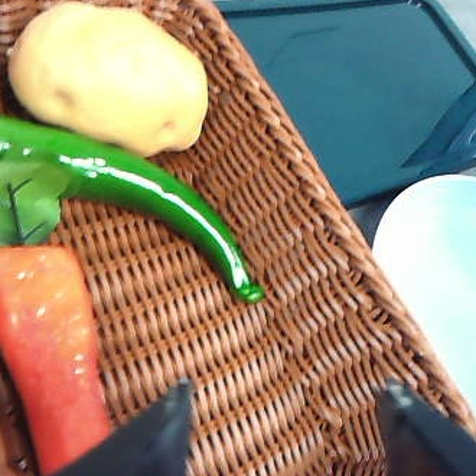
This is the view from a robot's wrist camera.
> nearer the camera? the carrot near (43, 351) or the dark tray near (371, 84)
the carrot
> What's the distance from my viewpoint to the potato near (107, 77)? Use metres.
~0.286 metres
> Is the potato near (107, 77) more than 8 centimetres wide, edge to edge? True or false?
false
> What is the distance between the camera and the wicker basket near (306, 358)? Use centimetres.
~32.1 centimetres
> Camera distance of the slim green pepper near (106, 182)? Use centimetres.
~29.7 centimetres
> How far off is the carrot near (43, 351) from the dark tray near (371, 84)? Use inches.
~12.5 inches
